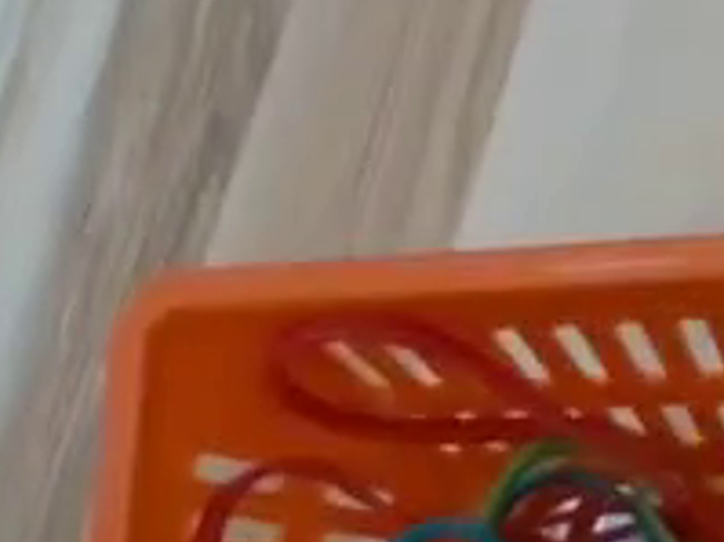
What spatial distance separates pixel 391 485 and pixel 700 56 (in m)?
0.08

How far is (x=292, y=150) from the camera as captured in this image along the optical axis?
0.685 ft

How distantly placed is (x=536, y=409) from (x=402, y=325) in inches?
1.06

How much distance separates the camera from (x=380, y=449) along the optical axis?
15.6 centimetres

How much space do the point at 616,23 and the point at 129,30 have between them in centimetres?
9.0

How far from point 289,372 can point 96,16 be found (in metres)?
0.12

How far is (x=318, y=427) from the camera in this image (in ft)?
0.50

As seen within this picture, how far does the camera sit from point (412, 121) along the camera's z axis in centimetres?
20.0

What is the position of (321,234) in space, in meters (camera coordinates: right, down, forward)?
(-0.005, -0.005, 0.201)

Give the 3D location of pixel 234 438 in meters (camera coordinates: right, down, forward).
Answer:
(-0.014, 0.020, 0.142)

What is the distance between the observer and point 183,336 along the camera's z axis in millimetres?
136

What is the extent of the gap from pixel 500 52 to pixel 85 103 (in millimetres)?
78

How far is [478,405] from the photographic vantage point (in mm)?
149

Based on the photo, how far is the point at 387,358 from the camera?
14.2cm

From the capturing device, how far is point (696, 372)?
0.436ft

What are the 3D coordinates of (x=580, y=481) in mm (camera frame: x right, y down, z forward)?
(29, 28, 154)

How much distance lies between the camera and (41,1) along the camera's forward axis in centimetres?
24.3
